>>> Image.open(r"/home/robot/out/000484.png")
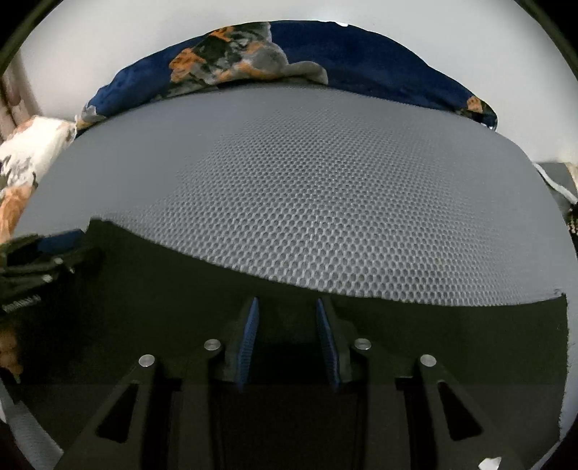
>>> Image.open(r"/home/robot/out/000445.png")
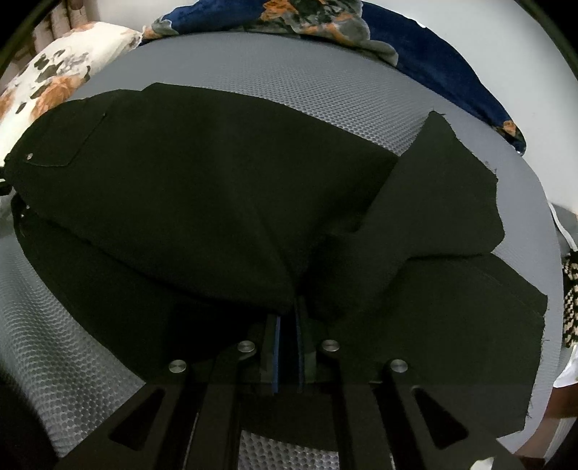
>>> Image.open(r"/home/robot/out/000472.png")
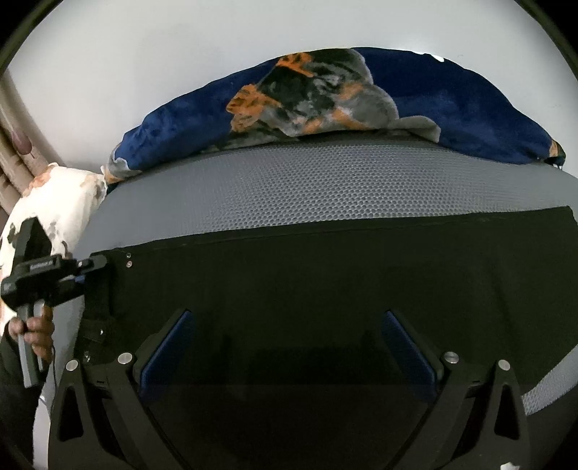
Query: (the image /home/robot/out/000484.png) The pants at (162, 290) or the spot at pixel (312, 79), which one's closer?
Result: the pants at (162, 290)
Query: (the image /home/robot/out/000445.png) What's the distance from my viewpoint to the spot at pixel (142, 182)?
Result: around 13.4 cm
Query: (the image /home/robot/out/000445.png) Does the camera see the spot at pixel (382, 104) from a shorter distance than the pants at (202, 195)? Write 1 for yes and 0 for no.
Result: 0
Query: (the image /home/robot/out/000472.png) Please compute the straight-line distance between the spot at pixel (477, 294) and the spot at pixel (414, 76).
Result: around 25.4 cm
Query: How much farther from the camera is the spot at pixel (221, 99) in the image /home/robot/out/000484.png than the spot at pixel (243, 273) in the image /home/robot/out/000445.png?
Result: 18.2 cm
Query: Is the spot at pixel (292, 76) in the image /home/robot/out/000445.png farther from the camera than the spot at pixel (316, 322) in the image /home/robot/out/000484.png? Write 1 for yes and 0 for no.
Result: 1
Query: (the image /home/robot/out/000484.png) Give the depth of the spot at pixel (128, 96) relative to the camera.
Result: around 30.5 cm
